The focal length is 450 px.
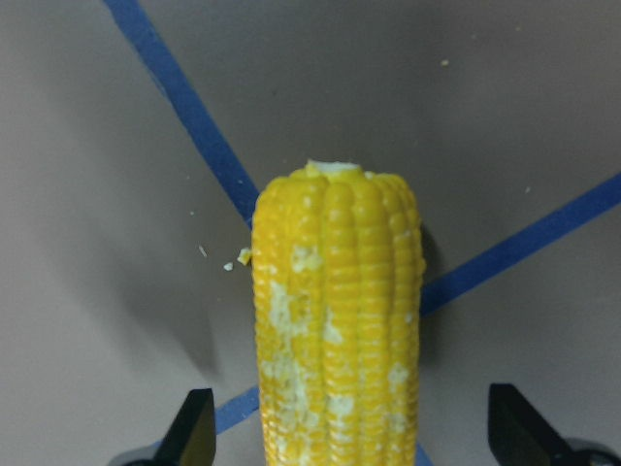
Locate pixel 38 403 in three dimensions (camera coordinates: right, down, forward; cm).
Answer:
(-10.6, 6.5, 17.4)

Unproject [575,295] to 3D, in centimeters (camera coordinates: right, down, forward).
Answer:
(9.8, 2.3, 16.8)

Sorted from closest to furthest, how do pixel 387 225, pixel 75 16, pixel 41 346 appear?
pixel 387 225 < pixel 75 16 < pixel 41 346

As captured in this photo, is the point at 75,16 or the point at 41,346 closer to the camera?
the point at 75,16

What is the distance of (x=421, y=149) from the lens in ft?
0.518

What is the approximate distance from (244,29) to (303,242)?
0.082 metres

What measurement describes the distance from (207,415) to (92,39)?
0.128m

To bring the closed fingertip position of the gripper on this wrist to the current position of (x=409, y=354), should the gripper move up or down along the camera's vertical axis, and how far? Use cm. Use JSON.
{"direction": "up", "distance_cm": 2.4}

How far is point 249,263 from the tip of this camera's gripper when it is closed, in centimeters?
5.9

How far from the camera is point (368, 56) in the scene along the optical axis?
0.152 meters

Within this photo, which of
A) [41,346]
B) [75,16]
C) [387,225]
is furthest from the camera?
[41,346]

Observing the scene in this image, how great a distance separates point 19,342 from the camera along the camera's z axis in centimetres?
16.9

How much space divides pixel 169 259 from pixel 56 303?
0.046m

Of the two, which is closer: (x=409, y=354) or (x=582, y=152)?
(x=409, y=354)

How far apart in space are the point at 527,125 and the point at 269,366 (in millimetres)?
119

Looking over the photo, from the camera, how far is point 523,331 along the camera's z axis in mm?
170

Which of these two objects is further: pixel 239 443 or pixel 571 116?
pixel 239 443

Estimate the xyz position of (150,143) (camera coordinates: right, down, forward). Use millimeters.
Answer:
(-56, -32, 156)

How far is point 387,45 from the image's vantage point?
0.151 m

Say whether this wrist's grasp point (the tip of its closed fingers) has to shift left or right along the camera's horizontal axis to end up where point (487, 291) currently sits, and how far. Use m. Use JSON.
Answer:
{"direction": "right", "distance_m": 0.052}

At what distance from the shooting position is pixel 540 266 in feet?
0.544

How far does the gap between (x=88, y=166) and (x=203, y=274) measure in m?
0.055

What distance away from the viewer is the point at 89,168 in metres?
0.158

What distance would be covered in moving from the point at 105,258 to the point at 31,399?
6.5cm

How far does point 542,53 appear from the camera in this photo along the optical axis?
0.152m

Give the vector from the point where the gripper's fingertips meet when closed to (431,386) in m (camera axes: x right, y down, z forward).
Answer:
(0.033, 0.001, 0.014)

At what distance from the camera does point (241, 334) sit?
16.9 cm
